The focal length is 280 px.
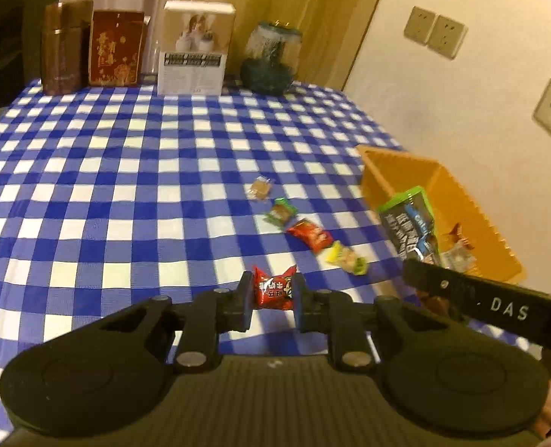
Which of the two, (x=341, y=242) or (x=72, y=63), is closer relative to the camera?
(x=341, y=242)

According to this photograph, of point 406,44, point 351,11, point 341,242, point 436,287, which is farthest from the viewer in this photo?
point 351,11

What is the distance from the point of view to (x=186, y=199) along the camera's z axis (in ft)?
1.05

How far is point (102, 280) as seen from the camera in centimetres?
22.0

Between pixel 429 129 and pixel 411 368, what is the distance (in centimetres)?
61.8

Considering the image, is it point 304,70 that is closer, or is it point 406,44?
point 406,44

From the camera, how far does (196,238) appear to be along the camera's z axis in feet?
0.94

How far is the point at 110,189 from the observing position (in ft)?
0.97

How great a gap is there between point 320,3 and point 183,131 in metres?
0.50

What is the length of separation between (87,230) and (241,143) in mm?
271

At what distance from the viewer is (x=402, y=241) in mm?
200

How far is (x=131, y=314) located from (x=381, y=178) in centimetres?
32.8

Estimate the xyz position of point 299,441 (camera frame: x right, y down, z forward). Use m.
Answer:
(0.004, 0.039, 0.039)

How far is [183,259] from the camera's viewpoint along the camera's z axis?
0.27 m

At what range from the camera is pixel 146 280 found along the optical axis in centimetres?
23.7

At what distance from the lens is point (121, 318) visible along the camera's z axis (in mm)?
75

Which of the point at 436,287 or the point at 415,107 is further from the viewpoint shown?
the point at 415,107

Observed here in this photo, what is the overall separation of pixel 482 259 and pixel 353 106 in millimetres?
536

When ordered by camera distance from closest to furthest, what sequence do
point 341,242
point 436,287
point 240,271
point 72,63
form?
1. point 436,287
2. point 240,271
3. point 341,242
4. point 72,63

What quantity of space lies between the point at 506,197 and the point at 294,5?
638mm

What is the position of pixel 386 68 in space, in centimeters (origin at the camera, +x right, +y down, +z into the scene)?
(29.1, -40.1, 61.4)

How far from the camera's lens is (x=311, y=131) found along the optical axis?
52.7 centimetres

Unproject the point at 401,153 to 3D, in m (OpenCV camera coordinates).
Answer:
(0.208, -0.113, 0.420)
